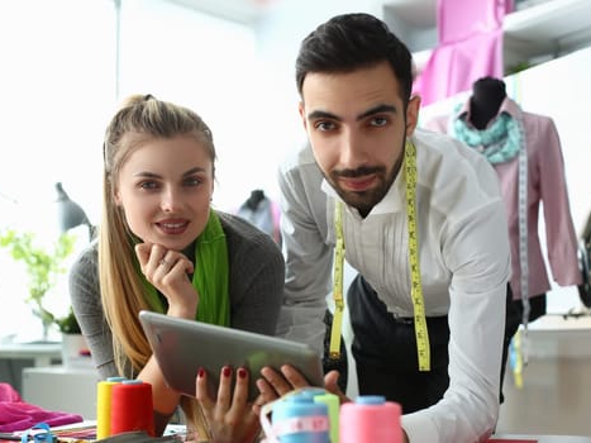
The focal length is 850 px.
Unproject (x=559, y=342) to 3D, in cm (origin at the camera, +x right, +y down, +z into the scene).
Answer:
(98, 45, 318)

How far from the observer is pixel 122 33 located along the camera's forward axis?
15.6ft

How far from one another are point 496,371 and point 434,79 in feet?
8.93

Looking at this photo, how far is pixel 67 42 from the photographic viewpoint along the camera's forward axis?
4465mm

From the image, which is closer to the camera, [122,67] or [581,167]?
[581,167]

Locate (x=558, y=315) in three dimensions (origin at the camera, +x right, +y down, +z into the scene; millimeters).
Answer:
(1040, 373, 3391)

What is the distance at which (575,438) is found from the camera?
4.71 ft

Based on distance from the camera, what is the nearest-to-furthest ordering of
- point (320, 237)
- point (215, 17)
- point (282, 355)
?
point (282, 355), point (320, 237), point (215, 17)

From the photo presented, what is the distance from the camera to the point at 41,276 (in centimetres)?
394

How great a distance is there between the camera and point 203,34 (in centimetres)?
515

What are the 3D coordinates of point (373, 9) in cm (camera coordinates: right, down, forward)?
(42, -115, 461)

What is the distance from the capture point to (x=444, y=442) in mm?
1326

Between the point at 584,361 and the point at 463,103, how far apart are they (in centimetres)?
106

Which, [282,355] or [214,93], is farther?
[214,93]

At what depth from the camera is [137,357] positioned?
174cm

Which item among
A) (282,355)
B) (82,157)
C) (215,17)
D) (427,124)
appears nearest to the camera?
(282,355)

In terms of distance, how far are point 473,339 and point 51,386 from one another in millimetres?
2395

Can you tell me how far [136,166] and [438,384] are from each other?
2.99 ft

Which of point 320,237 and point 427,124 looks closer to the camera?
point 320,237

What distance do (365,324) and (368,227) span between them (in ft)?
1.48

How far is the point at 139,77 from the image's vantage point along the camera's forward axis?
4788mm

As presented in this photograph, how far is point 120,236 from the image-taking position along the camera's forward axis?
1.78 meters

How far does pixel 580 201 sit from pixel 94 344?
244 cm
